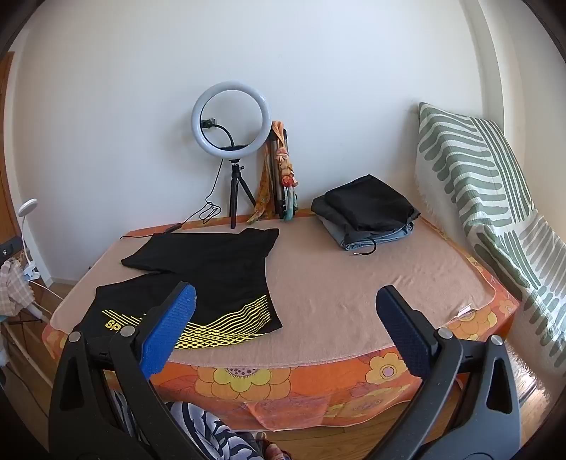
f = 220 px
- From this vantage point, how far off is the surface at (444,128) in mm? A rough figure will do. Number only.
= 568
- From this vantage point, how far off is the tripod located at (229,120) in mm? A rough figure will do. Number only.
= 664
- From this vantage point, how far off is the surface at (328,128) in mm? A rough figure will do. Number only.
= 704
- From this vantage point, how far off is the surface at (305,282) in mm? A rough figure will do. Number only.
= 439
- From this vantage point, how far off is the surface at (339,324) in mm? A rough figure will do. Number only.
= 330
- From this vantage point, how far off is the surface at (326,395) in mm? A rough figure will do. Number only.
= 225
- What is the distance between the camera and the surface at (388,346) in mm? A rough figure will do. Number only.
= 272
- Depth of the surface at (232,42) from the viewer in mm? A rough figure will do. Number only.
= 539
